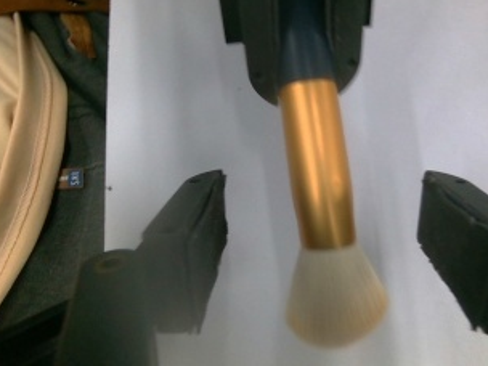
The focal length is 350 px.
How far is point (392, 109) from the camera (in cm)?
15.5
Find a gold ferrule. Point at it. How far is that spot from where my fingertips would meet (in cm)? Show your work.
Where the fingertips would meet: at (319, 193), depth ≈ 11.2 cm
Gold ferrule: at (310, 103), depth ≈ 9.2 cm
Forward = object depth - fingertip depth = 9.2 - 11.2 = -2.0 cm
Right of the fingertips ≈ -0.4 cm
Down from the fingertips ≈ -2.5 cm
Straight-line distance = sqrt(forward^2 + right^2 + down^2) = sqrt((-2.0)^2 + (-0.4)^2 + (-2.5)^2) = 3.2 cm
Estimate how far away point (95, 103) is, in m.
0.24
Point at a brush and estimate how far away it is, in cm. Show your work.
Position in the image: (337, 302)
Opposite edges: (328, 42), (338, 345)
Apparent size = sqrt((338 - 328)^2 + (345 - 42)^2) = 303 px
Physical size ≈ 8.3 cm
Distance = focal length * physical size / apparent size = 350 * 8.3 / 303 = 9.6 cm
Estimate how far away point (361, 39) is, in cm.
9.7
